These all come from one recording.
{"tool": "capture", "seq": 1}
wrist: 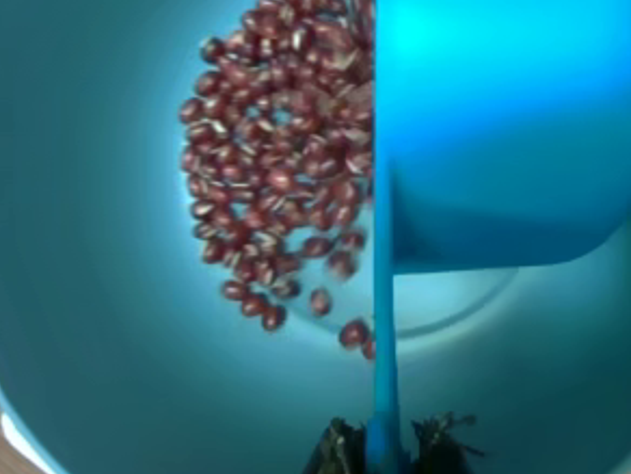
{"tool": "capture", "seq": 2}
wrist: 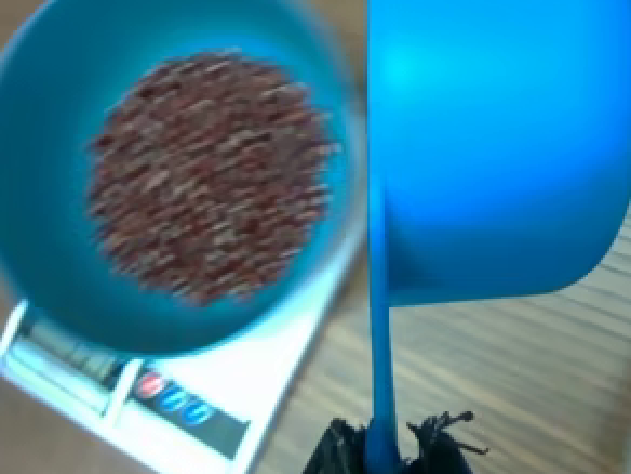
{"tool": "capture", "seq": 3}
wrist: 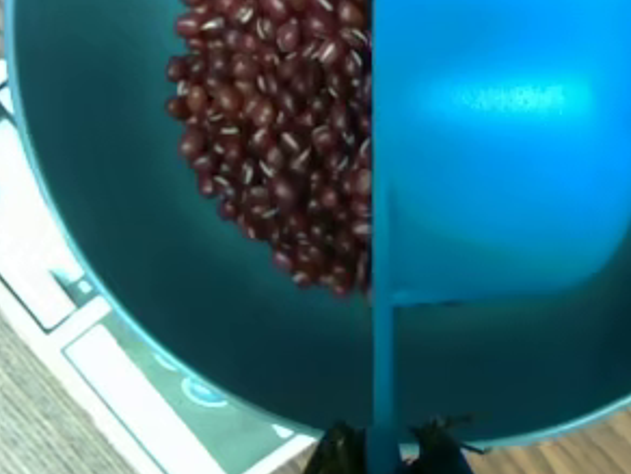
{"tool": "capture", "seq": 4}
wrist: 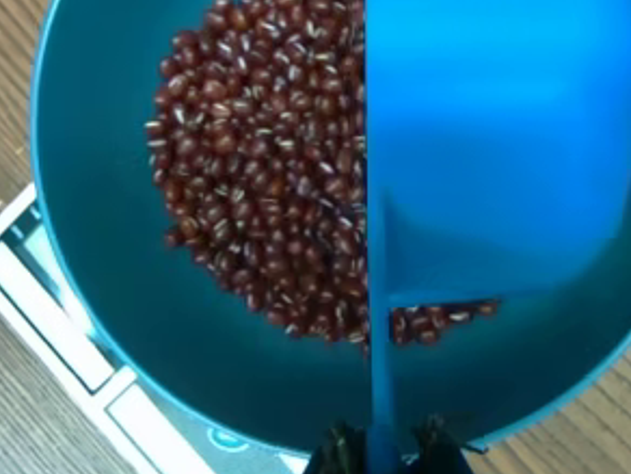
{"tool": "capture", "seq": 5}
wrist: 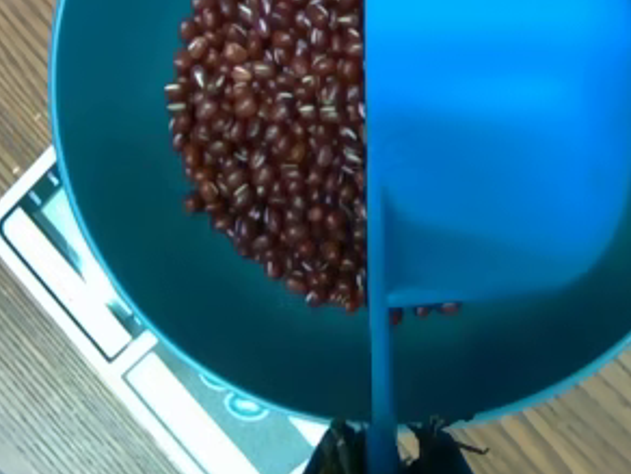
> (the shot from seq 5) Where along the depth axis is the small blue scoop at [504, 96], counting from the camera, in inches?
6.8 in
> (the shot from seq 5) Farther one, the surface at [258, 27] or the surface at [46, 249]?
the surface at [46, 249]
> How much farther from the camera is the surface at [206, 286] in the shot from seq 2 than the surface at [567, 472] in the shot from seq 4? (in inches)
3.1 in
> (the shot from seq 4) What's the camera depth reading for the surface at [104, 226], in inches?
7.9 in
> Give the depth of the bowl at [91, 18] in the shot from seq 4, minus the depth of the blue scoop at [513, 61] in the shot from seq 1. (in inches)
3.5 in
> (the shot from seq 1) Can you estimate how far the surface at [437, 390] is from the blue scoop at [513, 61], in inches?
4.0 in
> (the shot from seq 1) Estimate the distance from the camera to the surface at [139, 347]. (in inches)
7.3 in
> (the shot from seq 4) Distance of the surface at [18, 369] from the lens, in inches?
11.8 in
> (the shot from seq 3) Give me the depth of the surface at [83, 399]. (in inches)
9.5 in
